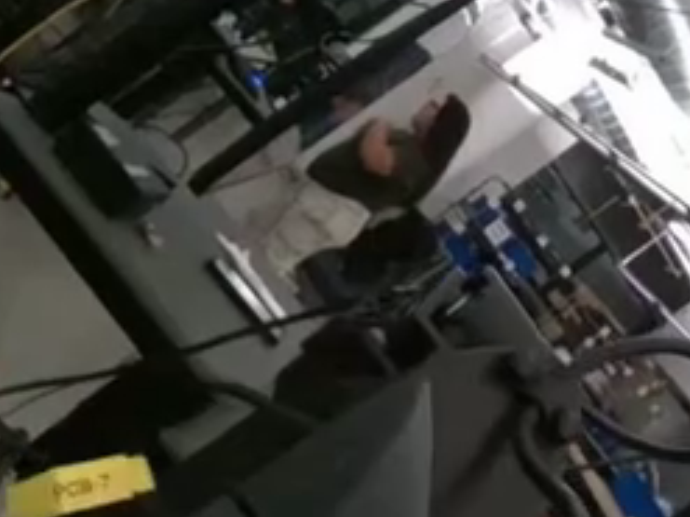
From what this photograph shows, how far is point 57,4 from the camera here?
391.5 cm

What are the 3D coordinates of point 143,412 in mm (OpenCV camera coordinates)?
(-223, 179, 1122)

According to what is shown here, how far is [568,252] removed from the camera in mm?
5182

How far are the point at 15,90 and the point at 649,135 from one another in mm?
4570

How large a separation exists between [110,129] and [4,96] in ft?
0.394

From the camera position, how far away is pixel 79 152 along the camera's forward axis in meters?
1.188

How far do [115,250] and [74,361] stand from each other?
2132 millimetres

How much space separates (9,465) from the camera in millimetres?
909

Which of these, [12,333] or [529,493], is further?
[12,333]

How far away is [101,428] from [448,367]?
3.030ft

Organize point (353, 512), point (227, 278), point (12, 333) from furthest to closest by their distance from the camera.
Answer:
point (12, 333), point (227, 278), point (353, 512)

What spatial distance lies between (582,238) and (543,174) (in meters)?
0.445

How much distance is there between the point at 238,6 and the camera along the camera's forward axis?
119.1 centimetres

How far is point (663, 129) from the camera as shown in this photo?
202.85 inches

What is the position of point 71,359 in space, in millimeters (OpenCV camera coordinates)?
(-848, 326, 3159)

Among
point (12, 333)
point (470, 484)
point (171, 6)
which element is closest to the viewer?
point (470, 484)

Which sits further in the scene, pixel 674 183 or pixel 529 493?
pixel 674 183

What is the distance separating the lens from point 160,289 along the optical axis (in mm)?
1175

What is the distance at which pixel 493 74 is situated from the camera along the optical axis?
17.029ft

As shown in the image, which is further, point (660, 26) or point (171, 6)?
point (660, 26)

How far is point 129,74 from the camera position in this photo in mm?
1201

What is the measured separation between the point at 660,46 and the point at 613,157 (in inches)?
32.30

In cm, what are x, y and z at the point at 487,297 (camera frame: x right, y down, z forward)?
(5.8, 1.6, 36.2)
